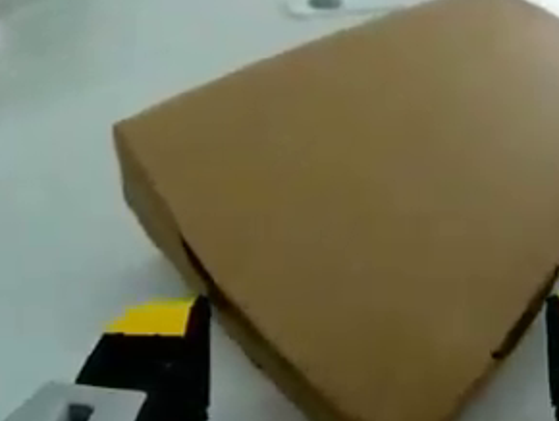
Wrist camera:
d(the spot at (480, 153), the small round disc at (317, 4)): 0.34 metres
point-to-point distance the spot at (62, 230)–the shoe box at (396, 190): 0.21 metres
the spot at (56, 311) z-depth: 0.20 metres
